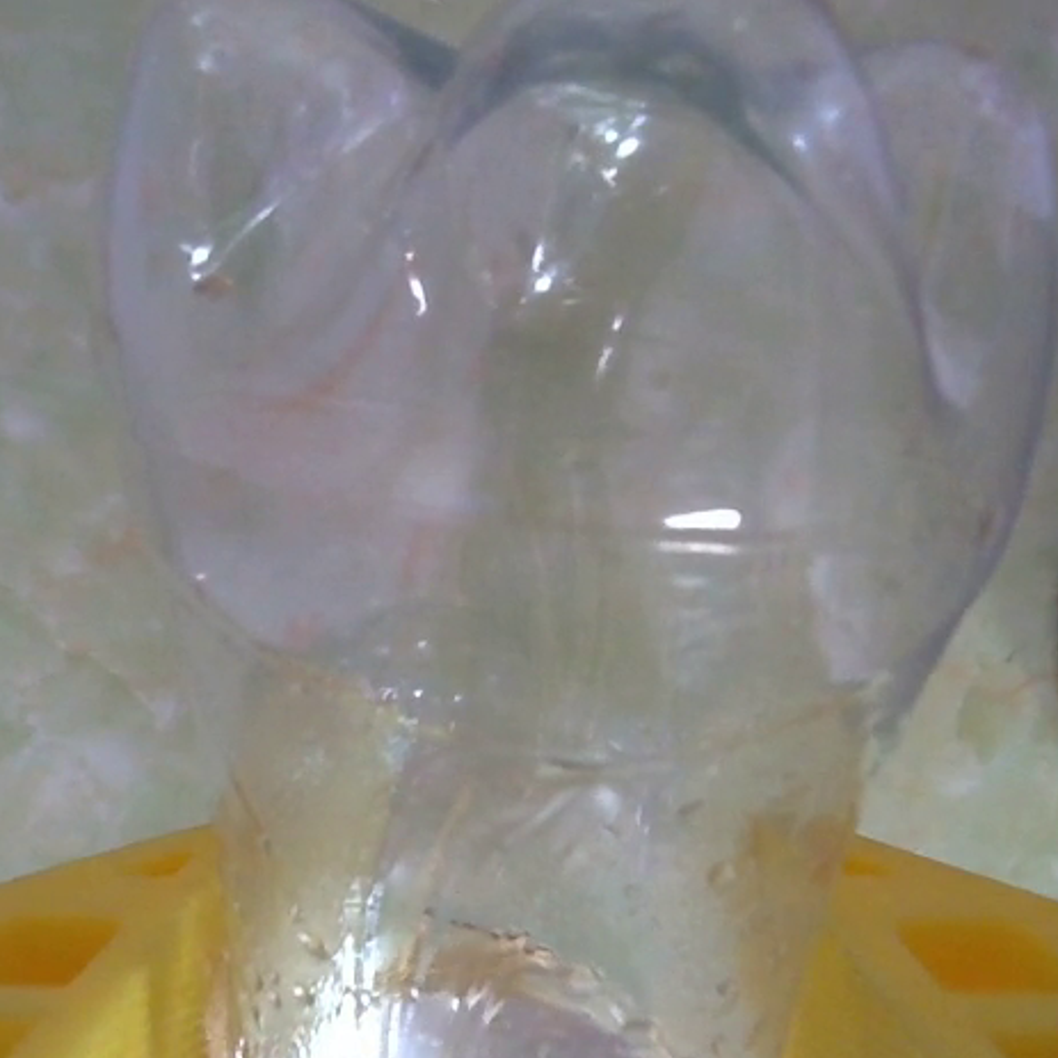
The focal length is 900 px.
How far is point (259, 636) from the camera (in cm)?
22.5
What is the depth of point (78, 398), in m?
0.228
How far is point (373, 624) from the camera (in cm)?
22.9
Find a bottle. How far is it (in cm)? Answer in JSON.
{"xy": [588, 355], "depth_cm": 24.3}
